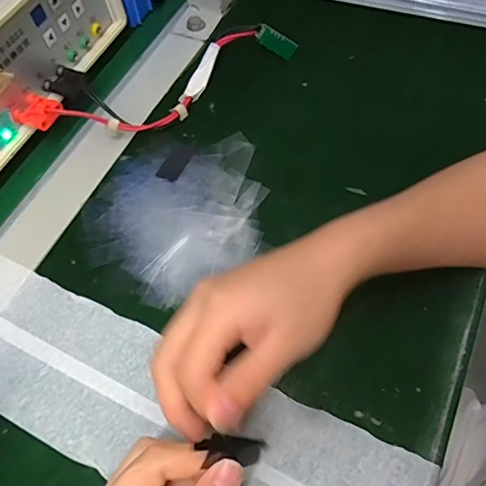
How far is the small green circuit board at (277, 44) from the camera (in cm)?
41.2
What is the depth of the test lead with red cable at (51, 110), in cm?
39.0
